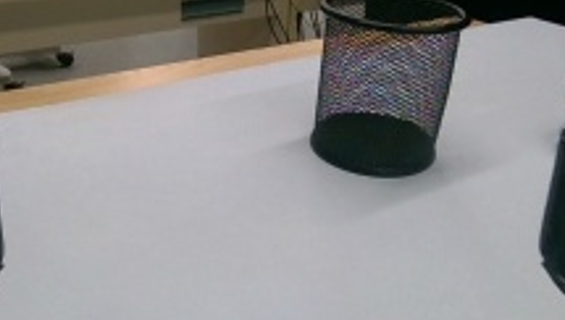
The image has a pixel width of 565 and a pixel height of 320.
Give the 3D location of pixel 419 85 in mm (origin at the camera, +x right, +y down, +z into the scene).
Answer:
(79, -44, 344)

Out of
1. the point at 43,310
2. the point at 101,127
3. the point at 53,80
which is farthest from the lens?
the point at 53,80

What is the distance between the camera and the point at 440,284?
286mm

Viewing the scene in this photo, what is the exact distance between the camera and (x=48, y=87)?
508 millimetres

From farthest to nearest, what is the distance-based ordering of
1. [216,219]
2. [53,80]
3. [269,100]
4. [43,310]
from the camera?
[53,80]
[269,100]
[216,219]
[43,310]

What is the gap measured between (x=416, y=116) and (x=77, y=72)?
6.437 ft

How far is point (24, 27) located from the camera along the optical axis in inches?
53.84

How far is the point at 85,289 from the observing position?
0.845 feet

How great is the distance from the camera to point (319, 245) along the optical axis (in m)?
0.304

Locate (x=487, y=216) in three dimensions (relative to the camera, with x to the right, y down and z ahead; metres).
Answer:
(0.114, 0.031, 0.341)

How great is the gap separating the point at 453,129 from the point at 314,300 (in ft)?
0.732

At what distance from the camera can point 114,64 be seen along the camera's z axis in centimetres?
216.6

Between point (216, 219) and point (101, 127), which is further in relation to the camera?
point (101, 127)

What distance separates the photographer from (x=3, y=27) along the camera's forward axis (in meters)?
1.338

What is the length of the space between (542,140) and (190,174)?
25.6cm

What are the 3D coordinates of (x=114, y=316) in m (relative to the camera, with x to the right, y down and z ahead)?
(-0.073, 0.068, 0.246)

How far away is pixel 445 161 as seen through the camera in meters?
0.396

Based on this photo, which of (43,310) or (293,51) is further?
(293,51)

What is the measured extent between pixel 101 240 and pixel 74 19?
1300 mm

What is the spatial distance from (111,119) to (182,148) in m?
0.071

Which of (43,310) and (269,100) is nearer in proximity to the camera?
(43,310)

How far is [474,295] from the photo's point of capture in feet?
0.922

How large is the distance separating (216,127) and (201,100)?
48 millimetres
